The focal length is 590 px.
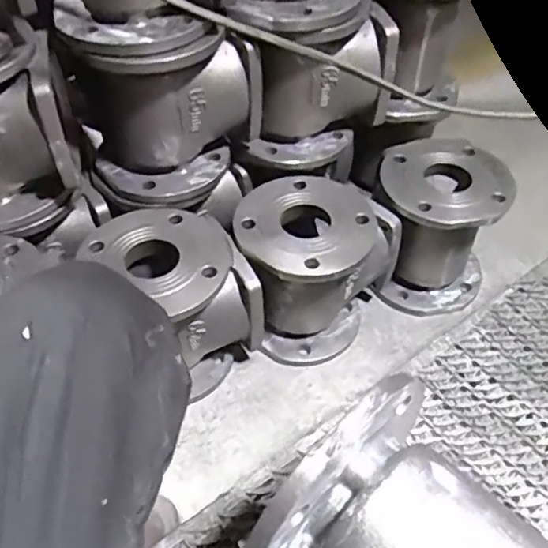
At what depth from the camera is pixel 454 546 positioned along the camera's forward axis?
12.90 inches

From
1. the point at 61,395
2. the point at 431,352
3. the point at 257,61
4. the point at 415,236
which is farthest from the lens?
the point at 415,236

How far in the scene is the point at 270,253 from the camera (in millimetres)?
705

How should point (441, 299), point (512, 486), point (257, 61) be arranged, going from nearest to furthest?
point (512, 486) → point (257, 61) → point (441, 299)

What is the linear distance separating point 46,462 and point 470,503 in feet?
0.79

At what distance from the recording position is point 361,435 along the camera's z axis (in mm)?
350

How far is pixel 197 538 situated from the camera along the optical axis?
48.1 centimetres

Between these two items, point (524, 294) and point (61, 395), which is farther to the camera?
point (524, 294)

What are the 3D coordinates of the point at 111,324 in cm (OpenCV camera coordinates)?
(-9.2, 2.9, 33.4)

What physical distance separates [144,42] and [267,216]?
25.0cm

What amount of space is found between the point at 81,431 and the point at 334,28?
52.4 centimetres

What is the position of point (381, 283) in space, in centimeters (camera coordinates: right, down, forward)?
(15.5, 1.3, 84.4)

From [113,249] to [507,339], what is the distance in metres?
0.46

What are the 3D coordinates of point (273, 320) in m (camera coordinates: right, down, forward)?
(-0.001, 0.065, 0.814)

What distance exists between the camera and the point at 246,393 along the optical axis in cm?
80.3

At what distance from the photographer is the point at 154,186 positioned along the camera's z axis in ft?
2.48

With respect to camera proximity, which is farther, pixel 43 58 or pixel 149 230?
pixel 149 230

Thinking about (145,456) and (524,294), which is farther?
(524,294)

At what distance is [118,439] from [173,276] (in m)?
0.36

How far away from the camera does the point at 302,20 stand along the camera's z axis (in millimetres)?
636

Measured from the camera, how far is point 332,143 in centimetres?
80.6

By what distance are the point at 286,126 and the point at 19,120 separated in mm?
331

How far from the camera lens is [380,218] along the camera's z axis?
0.76 metres
